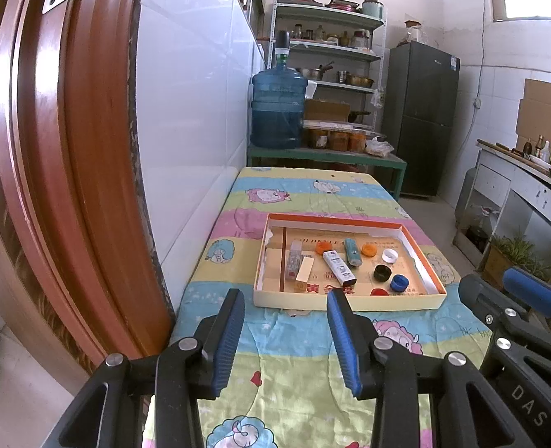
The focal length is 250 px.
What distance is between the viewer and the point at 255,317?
32.7cm

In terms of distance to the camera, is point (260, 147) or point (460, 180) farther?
point (460, 180)

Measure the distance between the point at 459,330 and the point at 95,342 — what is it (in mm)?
506

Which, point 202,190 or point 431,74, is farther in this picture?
point 431,74

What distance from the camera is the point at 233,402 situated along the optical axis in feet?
0.710

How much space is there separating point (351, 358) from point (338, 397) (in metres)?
0.211

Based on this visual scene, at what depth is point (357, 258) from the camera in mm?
422

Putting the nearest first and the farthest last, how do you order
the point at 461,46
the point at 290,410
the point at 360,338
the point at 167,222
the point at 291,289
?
the point at 360,338, the point at 290,410, the point at 167,222, the point at 291,289, the point at 461,46

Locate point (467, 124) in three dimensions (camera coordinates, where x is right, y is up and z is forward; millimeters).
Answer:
(1798, 962, 1749)

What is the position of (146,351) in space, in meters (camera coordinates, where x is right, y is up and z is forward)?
(-0.155, -0.149, 0.245)

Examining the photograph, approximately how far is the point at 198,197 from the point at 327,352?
1.084 ft

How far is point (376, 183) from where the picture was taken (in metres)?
0.856

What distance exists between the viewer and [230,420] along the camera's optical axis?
19.7 centimetres

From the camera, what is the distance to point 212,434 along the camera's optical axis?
0.589ft

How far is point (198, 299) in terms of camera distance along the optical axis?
1.143 feet

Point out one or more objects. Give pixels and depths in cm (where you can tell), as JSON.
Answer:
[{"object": "fridge", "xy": [421, 118], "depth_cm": 184.2}, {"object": "counter", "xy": [547, 172]}]

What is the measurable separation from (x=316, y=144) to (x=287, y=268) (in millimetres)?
963

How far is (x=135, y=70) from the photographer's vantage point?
18.3cm
